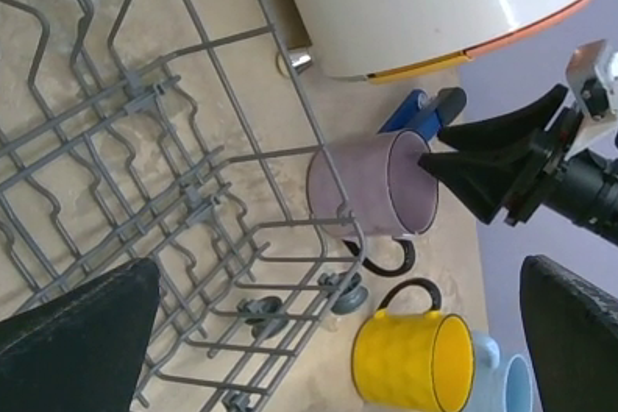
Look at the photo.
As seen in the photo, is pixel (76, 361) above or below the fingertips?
Below
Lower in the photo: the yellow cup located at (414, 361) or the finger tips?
The yellow cup located at (414, 361)
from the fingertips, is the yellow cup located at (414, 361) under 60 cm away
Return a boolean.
True
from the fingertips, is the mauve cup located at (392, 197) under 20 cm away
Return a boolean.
False
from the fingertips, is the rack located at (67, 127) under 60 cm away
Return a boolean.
True
